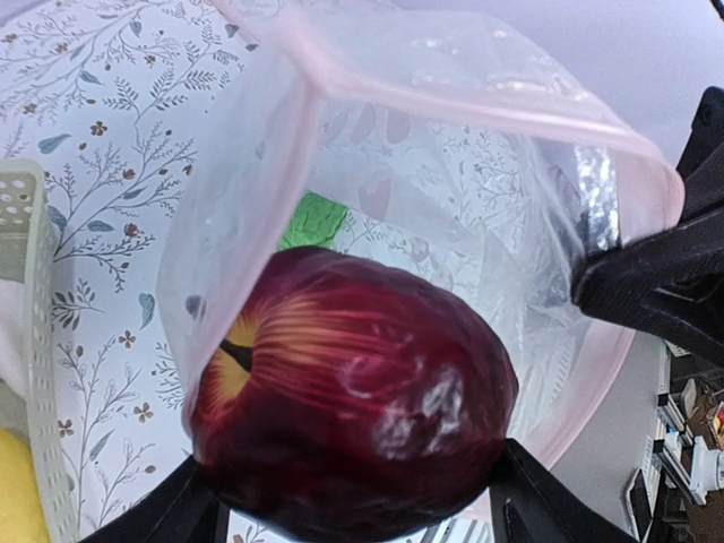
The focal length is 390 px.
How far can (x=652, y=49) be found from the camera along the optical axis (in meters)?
0.415

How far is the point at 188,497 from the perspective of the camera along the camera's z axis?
0.219 feet

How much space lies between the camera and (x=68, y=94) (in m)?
0.273

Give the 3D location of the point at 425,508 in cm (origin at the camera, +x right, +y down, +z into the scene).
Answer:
(1.3, 4.7, 6.4)

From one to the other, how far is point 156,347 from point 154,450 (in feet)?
0.251

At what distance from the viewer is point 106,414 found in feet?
0.721

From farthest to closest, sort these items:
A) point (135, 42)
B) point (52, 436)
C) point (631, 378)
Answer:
point (631, 378) > point (135, 42) > point (52, 436)

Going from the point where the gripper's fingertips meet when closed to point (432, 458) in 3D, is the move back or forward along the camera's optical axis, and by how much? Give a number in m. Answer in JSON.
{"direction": "back", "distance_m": 0.031}

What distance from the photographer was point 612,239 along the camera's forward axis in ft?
0.223

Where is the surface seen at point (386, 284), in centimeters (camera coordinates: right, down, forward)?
(0.5, 0.3, 7.3)

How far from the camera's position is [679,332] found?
0.247 ft

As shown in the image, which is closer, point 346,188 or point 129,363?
point 129,363

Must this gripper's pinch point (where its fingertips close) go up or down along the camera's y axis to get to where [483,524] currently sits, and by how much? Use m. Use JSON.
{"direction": "down", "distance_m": 0.221}

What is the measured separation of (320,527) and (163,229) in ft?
0.931

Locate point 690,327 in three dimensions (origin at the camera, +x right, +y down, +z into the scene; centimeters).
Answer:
(8.7, 1.6, 7.4)

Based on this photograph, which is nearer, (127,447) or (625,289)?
(625,289)

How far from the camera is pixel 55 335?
0.717 ft

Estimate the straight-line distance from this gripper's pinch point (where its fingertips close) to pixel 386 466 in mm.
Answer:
39

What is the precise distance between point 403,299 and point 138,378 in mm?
250

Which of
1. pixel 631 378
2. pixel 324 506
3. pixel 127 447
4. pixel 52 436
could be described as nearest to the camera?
pixel 324 506

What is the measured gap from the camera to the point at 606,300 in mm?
71

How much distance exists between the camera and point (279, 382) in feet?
0.201

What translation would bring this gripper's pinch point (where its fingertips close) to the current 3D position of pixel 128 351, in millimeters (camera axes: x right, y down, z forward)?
(-169, 10, 150)

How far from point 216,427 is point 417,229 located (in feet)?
1.233

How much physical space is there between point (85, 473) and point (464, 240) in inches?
17.57

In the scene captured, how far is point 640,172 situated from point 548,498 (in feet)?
0.217

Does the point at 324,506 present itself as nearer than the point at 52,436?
Yes
